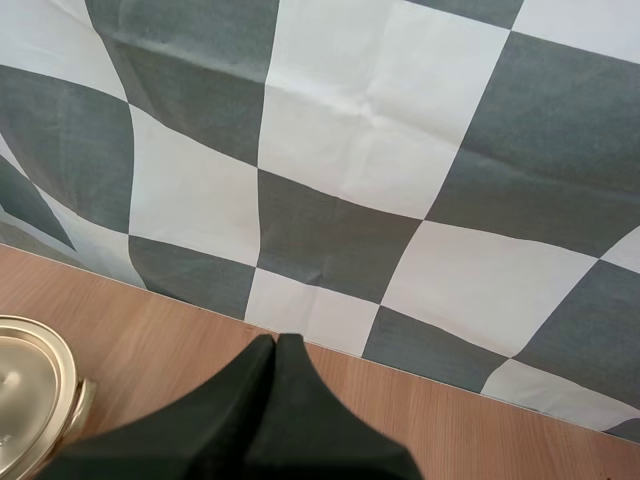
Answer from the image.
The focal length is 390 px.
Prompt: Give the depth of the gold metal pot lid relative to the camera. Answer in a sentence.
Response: The scene depth at the gold metal pot lid is 35.2 cm.

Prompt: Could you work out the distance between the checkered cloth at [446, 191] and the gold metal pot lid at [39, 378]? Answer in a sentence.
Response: The real-world distance between the checkered cloth at [446, 191] and the gold metal pot lid at [39, 378] is approximately 39.8 cm.

